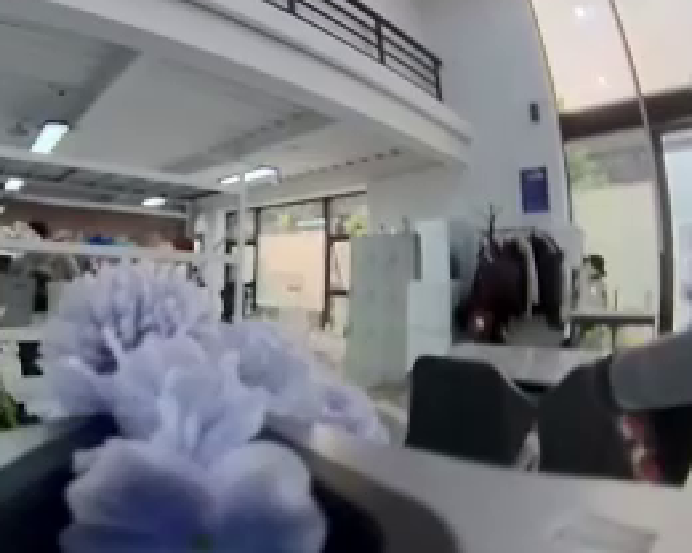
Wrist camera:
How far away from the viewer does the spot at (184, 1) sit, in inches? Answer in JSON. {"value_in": 75}
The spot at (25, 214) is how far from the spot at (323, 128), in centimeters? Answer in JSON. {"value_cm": 485}
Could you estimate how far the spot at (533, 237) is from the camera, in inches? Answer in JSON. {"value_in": 179}
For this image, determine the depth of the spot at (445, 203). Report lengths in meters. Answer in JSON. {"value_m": 5.20}
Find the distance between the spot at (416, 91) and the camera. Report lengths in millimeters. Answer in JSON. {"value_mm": 3953}
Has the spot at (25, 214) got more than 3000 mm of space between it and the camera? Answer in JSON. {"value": true}
